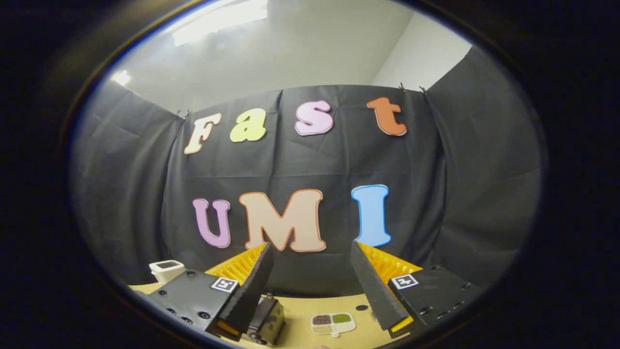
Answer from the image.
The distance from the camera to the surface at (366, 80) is 177.1cm.
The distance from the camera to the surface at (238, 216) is 66.8cm.
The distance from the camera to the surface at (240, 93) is 177.7cm.
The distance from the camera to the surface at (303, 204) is 65.1cm.
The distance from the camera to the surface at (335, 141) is 70.5cm.
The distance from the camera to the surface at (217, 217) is 68.5cm.
